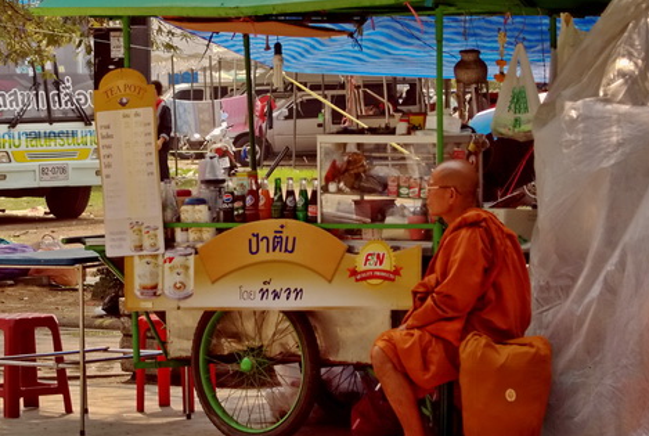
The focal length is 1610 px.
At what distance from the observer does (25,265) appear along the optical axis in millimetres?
8001

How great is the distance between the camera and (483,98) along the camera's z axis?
10043 mm

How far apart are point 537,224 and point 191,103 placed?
26184 mm

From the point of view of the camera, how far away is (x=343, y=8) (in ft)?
25.9

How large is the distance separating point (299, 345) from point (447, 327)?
3.86 feet

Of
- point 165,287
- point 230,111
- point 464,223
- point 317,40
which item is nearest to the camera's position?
point 464,223

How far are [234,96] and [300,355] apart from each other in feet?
87.2

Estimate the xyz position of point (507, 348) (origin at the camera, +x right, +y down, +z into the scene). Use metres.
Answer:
(0.73, 0.52, 6.48)

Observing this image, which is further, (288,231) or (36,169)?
(36,169)

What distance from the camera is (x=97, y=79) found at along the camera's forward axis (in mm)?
10646

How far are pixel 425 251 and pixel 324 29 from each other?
2478 millimetres

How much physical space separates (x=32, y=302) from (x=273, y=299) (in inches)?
284

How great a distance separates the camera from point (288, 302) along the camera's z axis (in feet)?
24.5

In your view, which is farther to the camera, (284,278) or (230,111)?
(230,111)

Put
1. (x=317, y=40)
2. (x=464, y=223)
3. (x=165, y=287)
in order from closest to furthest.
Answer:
1. (x=464, y=223)
2. (x=165, y=287)
3. (x=317, y=40)

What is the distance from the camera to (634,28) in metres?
7.00

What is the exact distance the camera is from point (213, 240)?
771 cm

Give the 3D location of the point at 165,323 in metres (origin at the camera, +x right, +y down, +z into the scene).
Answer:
(-0.81, 0.53, 8.17)

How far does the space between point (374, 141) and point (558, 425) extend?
1.73 metres

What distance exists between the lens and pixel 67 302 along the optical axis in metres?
14.3

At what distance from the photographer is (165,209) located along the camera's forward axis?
26.1ft

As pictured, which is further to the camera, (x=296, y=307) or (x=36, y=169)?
(x=36, y=169)

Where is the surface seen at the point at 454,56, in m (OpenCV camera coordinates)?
(0.90, -1.12, 11.19)
